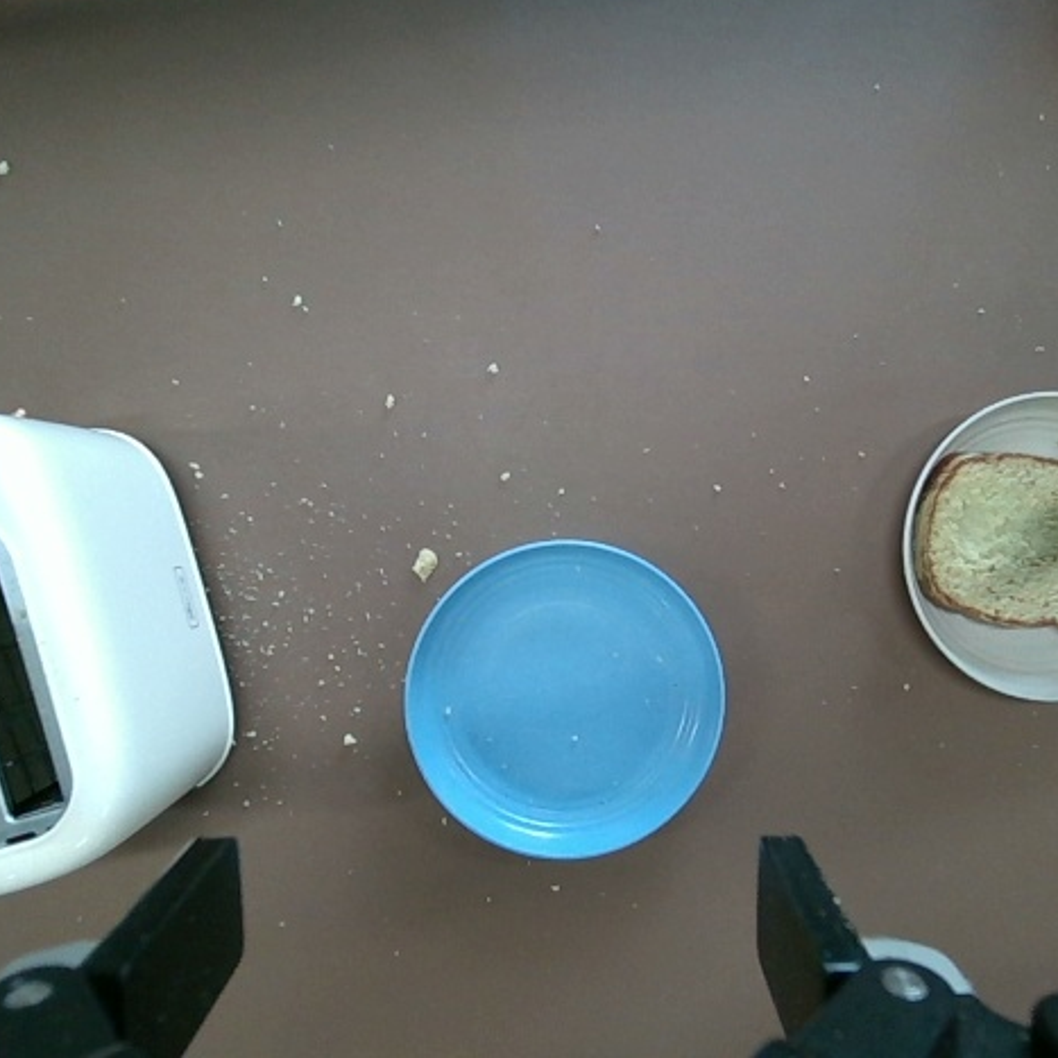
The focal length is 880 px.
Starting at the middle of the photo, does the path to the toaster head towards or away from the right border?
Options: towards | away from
away from

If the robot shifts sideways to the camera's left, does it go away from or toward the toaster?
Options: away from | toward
toward

